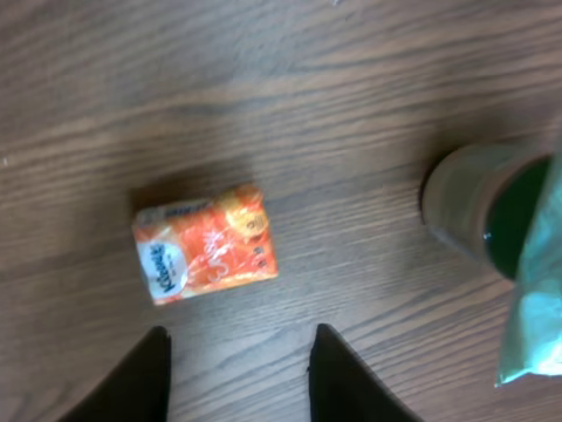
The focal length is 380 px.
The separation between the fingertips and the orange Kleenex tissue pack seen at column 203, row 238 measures 11.1 centimetres.
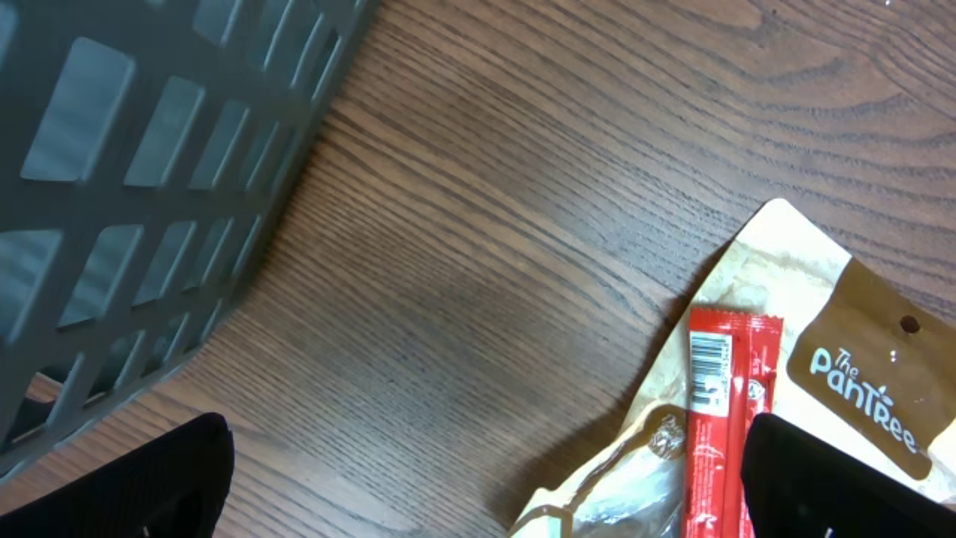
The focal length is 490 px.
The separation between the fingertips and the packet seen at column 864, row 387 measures 18.8 centimetres.
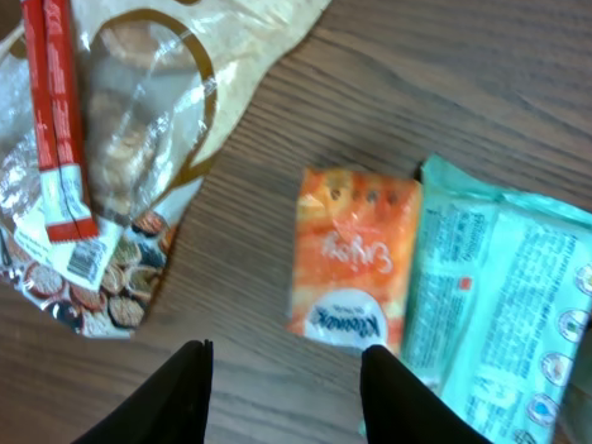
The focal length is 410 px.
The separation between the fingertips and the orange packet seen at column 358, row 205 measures 9.0 centimetres.
